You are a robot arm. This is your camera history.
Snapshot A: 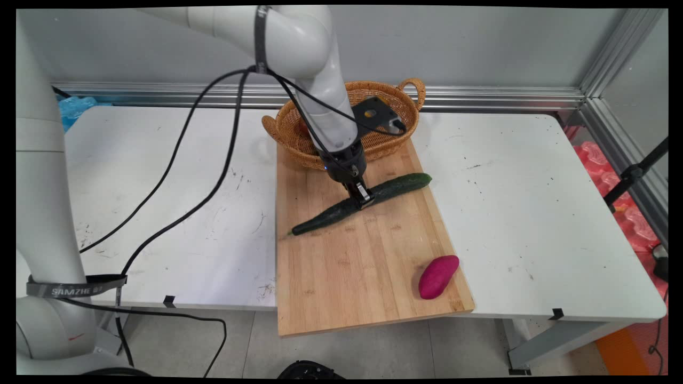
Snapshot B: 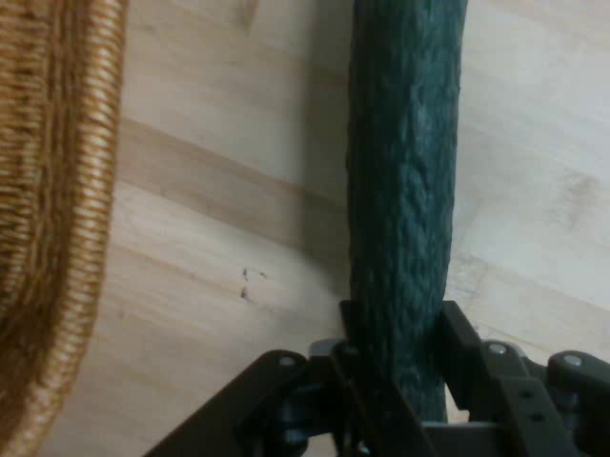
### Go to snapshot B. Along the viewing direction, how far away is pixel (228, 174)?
The camera is 22.8 cm from pixel (228, 174).

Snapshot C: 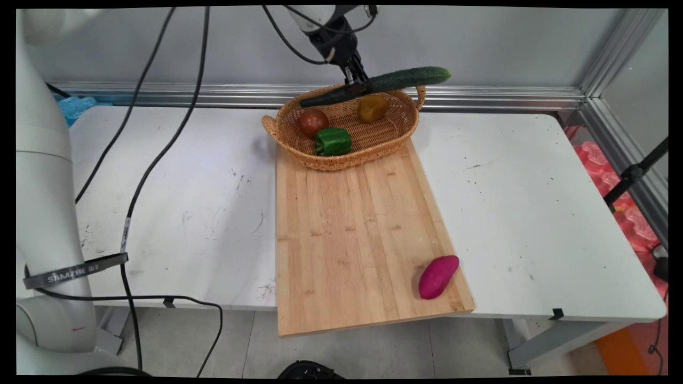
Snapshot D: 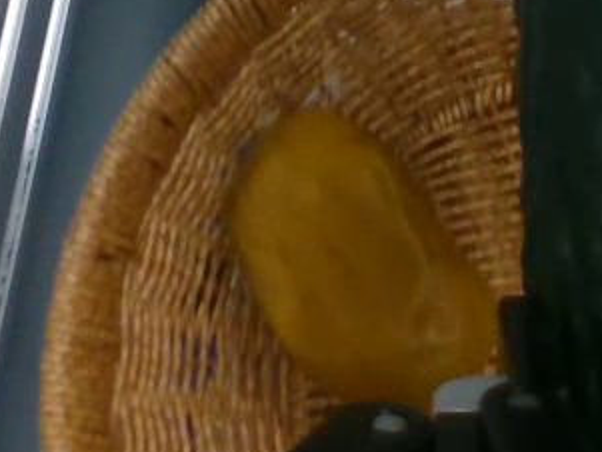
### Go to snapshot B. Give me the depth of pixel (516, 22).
I'd estimate 21.1 cm.

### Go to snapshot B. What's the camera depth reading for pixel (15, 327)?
It's roughly 23.4 cm from the lens.

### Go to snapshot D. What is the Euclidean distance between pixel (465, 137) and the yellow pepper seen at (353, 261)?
It comes to 5.3 cm.

